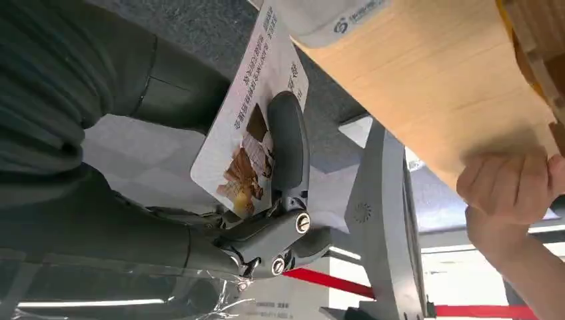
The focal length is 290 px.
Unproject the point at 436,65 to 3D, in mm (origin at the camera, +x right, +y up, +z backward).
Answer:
(186, 117, -347)

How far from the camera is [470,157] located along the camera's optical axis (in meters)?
0.582

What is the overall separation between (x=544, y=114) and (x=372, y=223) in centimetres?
88.6

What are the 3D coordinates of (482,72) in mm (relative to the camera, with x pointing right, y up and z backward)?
(249, 113, -357)

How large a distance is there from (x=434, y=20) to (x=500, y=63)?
12.4 cm

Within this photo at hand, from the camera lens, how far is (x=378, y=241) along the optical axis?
1.197 meters

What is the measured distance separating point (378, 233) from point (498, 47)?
3.301 ft

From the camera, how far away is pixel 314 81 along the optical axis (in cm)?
137.6

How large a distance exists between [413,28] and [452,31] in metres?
0.043

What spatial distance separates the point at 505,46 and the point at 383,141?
114.1 centimetres

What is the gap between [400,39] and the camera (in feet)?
1.017

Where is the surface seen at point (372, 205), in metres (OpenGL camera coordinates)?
(0.401, -0.196, -1.297)

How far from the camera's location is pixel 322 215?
3205 millimetres

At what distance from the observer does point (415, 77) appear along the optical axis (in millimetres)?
364

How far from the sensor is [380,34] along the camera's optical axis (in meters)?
0.303

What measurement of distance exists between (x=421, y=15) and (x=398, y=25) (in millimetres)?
22

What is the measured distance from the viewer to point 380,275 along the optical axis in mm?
1132

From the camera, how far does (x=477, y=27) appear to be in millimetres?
297
